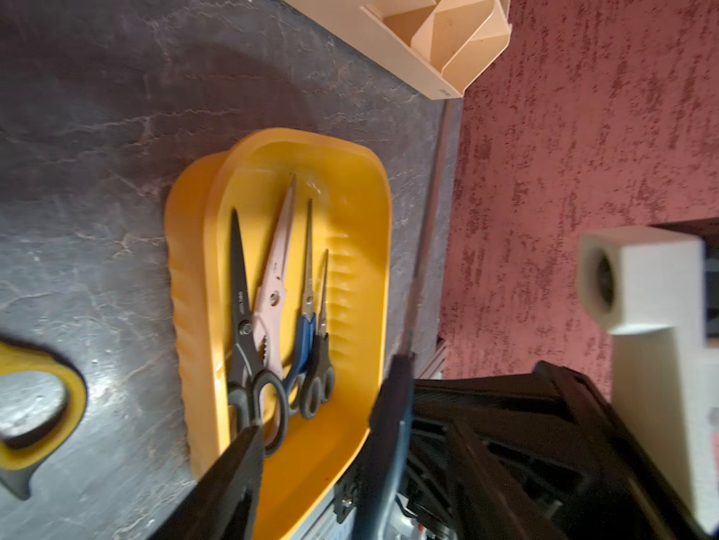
<question>How far away does the point at [4, 431] sit from the point where this was shot? [centimeters] Number only.</question>
<answer>13.0</answer>
<question>What's the distance from my viewpoint to the point at [319, 87]? [centimeters] Number only.</question>
<answer>25.1</answer>
<question>how far away is the point at [94, 207] from the camera in this shot
[centimeters] Number only.</question>
<answer>14.3</answer>
<question>what depth is the point at [251, 96] at
[centimeters] Number only.</question>
<answer>20.1</answer>
<question>between the point at [599, 128] and the point at [469, 71] which is further from camera</question>
<answer>point at [599, 128]</answer>
<question>What's the depth to the point at [140, 163]? [centimeters] Number only.</question>
<answer>15.5</answer>
<question>How much is the distance from the point at [469, 71] to the point at [94, 207]? [centimeters] Number only.</question>
<answer>40.3</answer>
